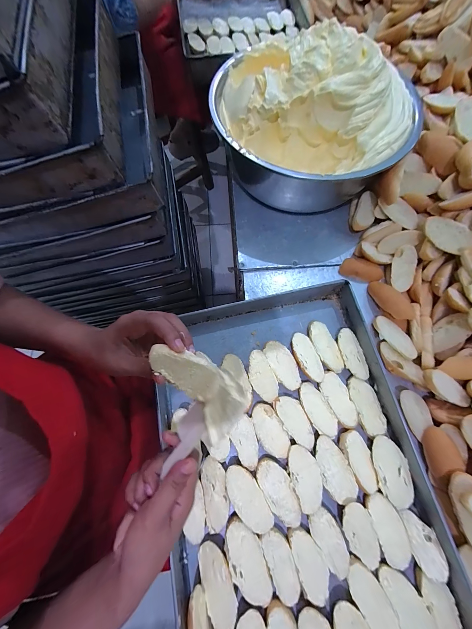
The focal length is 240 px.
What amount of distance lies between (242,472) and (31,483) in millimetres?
252

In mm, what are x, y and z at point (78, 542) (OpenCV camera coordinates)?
(-216, 313, 326)

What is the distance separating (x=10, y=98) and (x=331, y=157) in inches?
17.53

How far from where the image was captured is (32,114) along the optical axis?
0.238 m

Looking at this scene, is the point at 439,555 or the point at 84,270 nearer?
the point at 439,555

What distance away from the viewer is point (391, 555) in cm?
33.4

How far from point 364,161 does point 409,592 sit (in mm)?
636

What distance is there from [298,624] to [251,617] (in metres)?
0.063

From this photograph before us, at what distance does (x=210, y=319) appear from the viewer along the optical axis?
0.451 m

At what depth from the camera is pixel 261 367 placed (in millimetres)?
402

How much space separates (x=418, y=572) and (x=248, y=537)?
24.2 cm

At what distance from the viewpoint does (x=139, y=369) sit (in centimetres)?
24.5

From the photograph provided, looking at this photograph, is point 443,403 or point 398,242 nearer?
point 443,403

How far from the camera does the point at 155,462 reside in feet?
0.854

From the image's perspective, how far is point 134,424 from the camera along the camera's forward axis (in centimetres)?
37.9

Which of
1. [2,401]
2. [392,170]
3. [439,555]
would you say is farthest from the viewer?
[392,170]

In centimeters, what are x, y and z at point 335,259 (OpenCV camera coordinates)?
(20.6, -11.3, 49.1)

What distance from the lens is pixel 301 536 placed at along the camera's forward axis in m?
0.339

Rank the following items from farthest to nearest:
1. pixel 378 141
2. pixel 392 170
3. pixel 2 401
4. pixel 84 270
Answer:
pixel 84 270
pixel 392 170
pixel 378 141
pixel 2 401

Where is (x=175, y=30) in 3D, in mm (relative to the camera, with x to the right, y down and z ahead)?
(-180, -841, 703)

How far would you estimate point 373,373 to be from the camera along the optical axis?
0.404m

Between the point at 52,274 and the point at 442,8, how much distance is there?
1.076 meters
